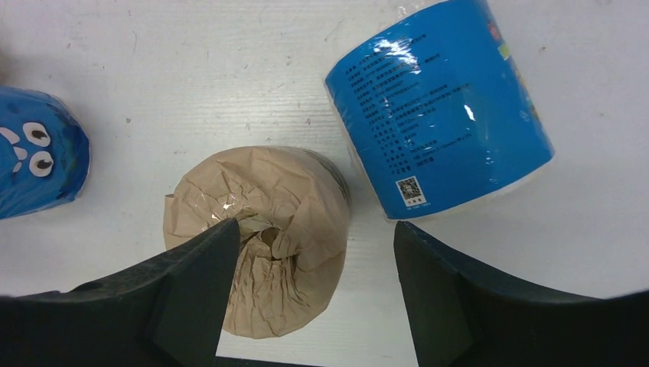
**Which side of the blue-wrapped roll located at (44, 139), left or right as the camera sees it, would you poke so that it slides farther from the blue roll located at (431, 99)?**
right

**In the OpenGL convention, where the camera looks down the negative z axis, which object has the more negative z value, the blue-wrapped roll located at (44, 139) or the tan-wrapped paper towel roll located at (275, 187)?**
the blue-wrapped roll

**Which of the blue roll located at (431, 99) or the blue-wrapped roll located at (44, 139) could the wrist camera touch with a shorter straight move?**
the blue roll

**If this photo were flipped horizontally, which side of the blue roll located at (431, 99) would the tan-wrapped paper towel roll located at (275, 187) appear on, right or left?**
right

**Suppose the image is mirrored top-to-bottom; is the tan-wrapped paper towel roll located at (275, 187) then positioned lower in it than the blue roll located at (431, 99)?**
no

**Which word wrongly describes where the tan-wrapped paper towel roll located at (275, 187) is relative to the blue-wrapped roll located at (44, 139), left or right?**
left

